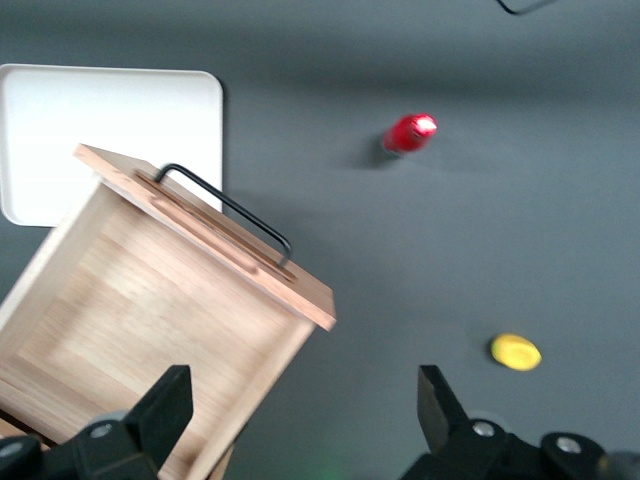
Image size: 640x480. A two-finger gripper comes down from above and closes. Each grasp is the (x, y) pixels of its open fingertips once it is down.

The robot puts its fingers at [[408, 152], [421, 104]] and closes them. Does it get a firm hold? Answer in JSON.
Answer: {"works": true}

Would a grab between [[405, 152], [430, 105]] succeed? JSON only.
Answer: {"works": true}

